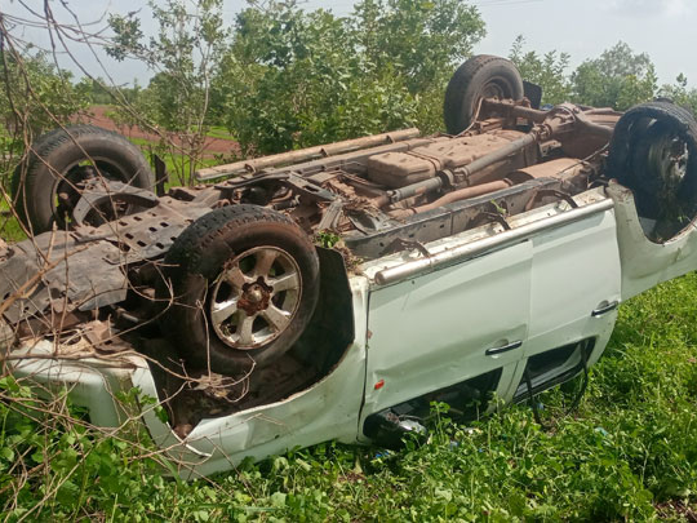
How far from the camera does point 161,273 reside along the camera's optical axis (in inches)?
136

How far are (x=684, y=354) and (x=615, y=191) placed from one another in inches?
68.3

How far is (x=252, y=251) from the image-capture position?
11.6 ft

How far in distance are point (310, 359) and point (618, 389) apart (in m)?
2.50

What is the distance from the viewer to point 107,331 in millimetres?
3702

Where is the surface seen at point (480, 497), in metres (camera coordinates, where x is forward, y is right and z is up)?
(3.59, 0.63, -1.13)

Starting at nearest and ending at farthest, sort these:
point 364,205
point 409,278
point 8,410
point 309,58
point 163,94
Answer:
1. point 8,410
2. point 409,278
3. point 364,205
4. point 309,58
5. point 163,94

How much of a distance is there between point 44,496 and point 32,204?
2.42 meters

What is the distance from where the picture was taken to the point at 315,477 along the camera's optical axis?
379cm

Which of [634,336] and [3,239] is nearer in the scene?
[3,239]

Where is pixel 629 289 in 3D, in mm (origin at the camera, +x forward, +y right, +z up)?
(5195, 1965, -199)

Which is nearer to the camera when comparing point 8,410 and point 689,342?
point 8,410

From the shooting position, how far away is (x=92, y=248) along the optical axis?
13.7 feet

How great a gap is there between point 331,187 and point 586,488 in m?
2.46

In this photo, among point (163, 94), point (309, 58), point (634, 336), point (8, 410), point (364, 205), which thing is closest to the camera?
point (8, 410)

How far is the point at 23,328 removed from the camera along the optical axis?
3529 millimetres

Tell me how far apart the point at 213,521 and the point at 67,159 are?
2.61 metres

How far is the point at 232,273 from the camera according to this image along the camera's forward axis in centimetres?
353

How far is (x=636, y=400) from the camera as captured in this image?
200 inches

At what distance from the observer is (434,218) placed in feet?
14.3

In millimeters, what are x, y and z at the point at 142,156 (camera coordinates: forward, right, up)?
(5143, -1357, 693)

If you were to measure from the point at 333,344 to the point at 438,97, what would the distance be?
7.66m

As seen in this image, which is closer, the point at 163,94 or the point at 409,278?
the point at 409,278
